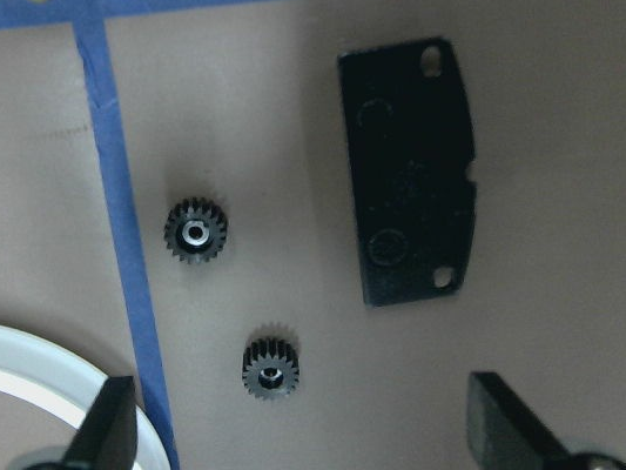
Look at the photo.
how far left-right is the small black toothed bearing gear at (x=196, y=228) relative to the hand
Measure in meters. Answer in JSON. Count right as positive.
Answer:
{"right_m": -0.033}
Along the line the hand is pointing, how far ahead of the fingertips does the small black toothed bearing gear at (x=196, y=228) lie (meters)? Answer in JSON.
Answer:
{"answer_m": 0.034}
